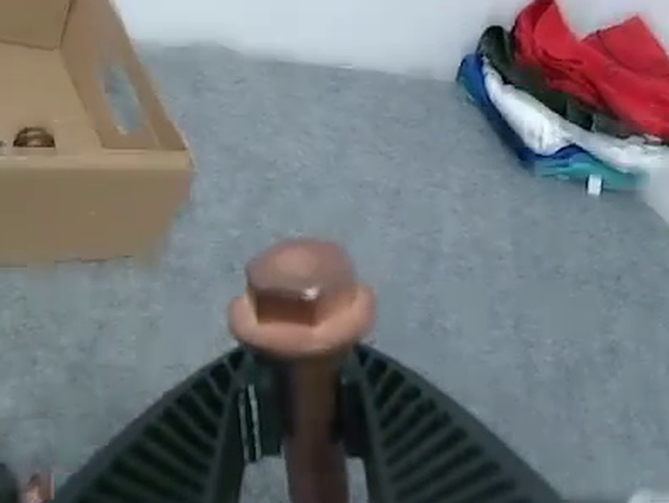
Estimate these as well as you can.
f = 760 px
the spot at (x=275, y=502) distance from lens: 32.6 cm.
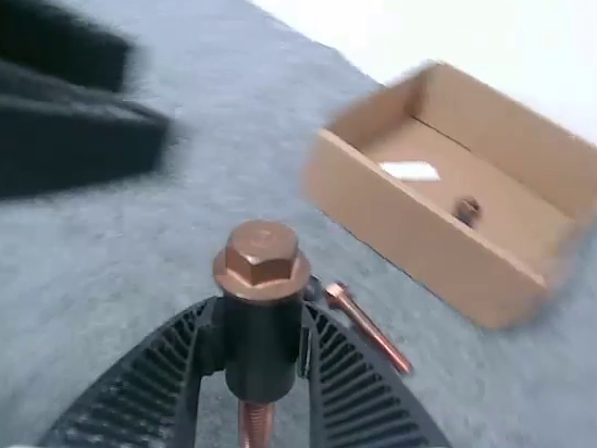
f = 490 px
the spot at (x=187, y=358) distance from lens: 10.5 cm.
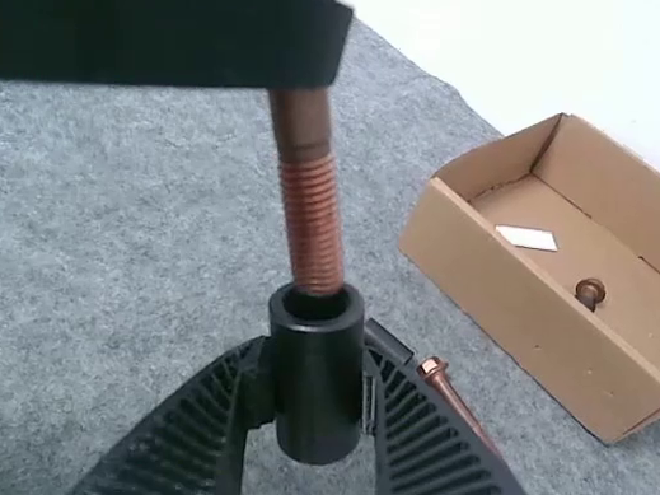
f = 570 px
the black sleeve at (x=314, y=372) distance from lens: 11.6 cm.
